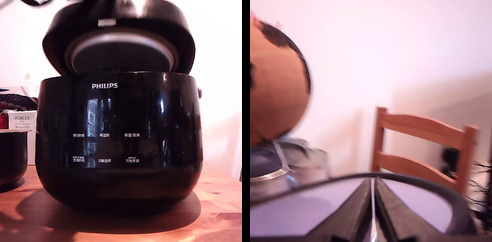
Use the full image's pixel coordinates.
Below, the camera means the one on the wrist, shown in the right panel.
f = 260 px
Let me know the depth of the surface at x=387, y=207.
3.8 inches
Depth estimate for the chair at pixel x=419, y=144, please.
43.4 inches
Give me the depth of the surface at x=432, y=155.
46.3 inches
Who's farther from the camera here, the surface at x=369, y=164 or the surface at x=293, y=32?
the surface at x=369, y=164
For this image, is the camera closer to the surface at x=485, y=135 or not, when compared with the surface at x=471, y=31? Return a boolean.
false
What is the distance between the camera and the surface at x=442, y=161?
48.7 inches
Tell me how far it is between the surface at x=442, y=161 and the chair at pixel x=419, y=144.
8.2 inches
